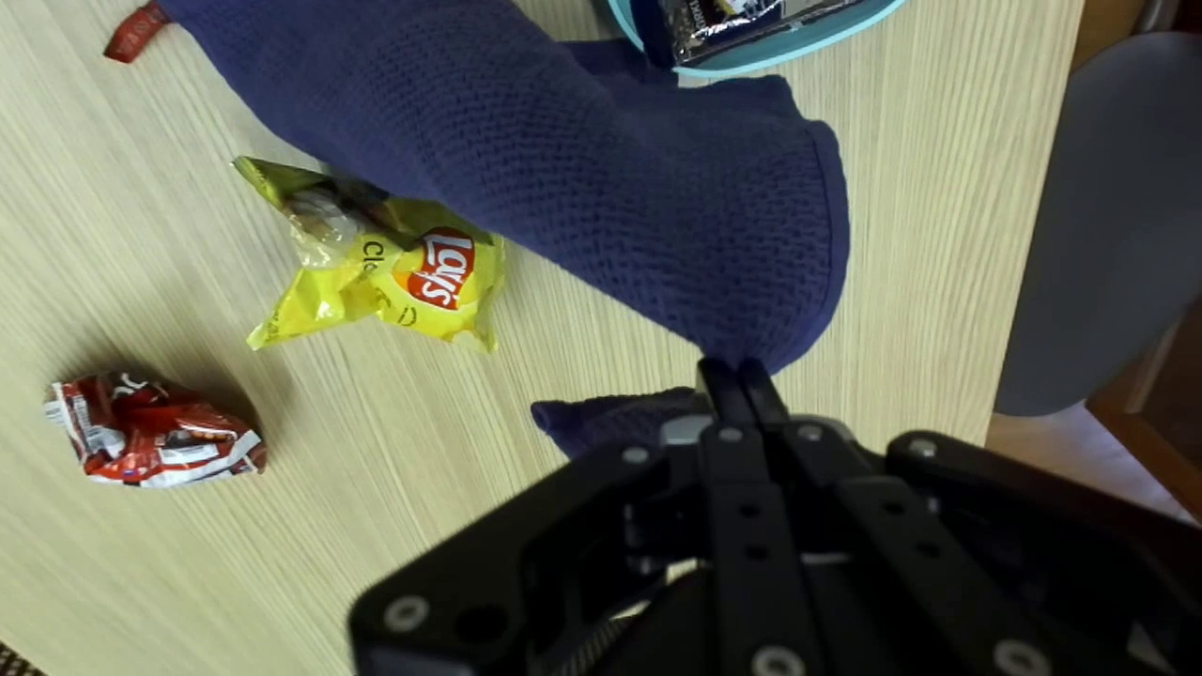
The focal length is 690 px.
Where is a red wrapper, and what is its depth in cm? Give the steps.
Position in the image: (152, 437)
Opposite edges: (148, 487), (160, 382)
Size in the image = sqrt((160 - 148)**2 + (487 - 382)**2) = 106 px
True size ~ 7.1 cm
Depth = focal length * true size / size in the image = 690 * 7.1 / 106 = 46.2 cm
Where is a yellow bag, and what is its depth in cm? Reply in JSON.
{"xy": [398, 261], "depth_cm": 37.3}
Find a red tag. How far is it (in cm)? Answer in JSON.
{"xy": [127, 50], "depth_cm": 35.5}
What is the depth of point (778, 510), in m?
0.098
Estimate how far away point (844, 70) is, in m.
0.407
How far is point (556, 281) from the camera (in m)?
0.477
